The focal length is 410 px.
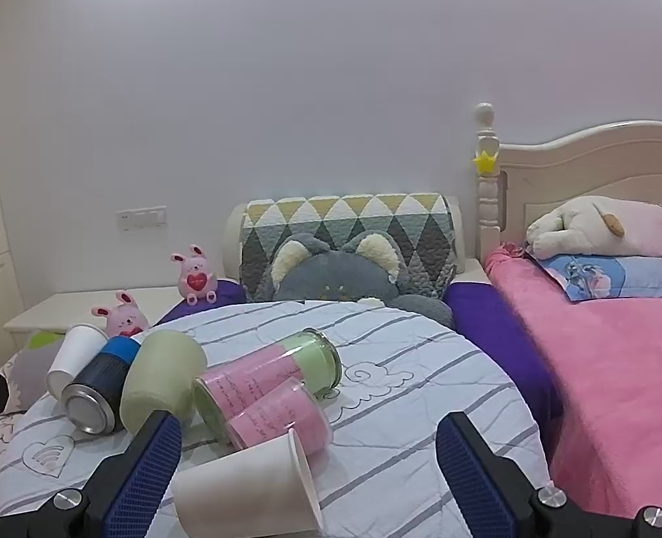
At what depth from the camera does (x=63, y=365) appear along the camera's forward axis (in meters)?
0.368

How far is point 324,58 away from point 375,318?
3.325ft

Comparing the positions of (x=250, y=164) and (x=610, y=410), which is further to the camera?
(x=250, y=164)

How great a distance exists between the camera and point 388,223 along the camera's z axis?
119.9cm

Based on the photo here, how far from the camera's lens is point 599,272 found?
936 mm

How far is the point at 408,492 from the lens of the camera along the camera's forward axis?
0.258 meters

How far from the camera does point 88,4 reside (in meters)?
1.206

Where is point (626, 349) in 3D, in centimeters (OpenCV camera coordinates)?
(61.6, 14.4, 66.0)

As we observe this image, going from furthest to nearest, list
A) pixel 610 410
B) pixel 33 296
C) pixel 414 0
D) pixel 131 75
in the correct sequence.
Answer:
pixel 33 296, pixel 131 75, pixel 414 0, pixel 610 410

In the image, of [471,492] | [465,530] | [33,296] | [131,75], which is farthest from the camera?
[33,296]

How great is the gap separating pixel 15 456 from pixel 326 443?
1.040 ft

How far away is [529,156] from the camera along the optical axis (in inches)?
46.60

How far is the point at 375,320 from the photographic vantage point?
0.554m

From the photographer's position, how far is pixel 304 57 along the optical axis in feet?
4.010

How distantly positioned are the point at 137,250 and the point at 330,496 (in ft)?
4.976

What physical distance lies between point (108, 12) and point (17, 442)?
1.643 metres

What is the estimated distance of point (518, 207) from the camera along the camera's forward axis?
4.106 feet

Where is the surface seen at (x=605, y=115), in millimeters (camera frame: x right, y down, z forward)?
(979, -573, 1128)

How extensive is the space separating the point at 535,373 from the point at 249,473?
59.9 cm

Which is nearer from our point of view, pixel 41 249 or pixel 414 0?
pixel 414 0

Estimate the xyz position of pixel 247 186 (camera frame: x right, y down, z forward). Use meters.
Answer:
(-0.291, -0.295, 1.388)

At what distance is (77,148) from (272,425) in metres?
1.656

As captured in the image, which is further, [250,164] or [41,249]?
[41,249]
